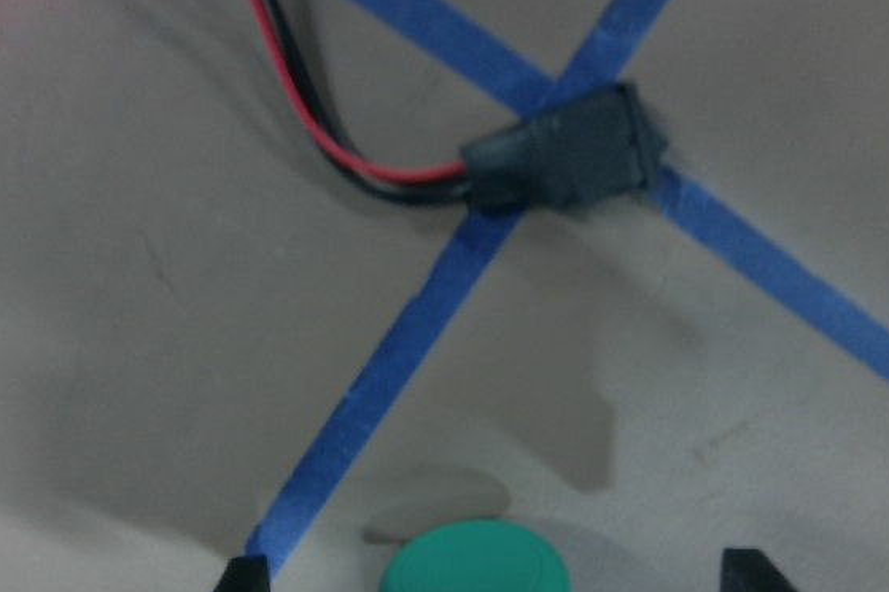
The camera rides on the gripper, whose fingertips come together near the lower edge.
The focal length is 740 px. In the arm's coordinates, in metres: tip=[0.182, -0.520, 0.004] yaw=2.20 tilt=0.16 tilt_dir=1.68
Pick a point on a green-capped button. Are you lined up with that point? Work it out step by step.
Green-capped button: at (476, 589)
Spot straight below the gripper: (489, 569)
Gap right in the image ~ -0.005 m
Gap up in the image ~ 0.004 m
Image right, in the arm's axes = (cos(yaw), sin(yaw)) = (cos(2.20), sin(2.20)) = (-0.589, 0.808)
Image up, in the arm's axes = (-sin(yaw), cos(yaw)) = (-0.808, -0.589)
Move = gap right * image right + gap up * image up = -0.005 * (-0.589, 0.808) + 0.004 * (-0.808, -0.589) = (0.000, -0.006) m
Goal = tip + move = (0.182, -0.520) + (0.000, -0.006) = (0.182, -0.526) m
Distance to move = sqrt(0.000**2 + (-0.006)**2) = 0.006 m
Lined up (within 0.02 m)? 0.006 < 0.02, so yes
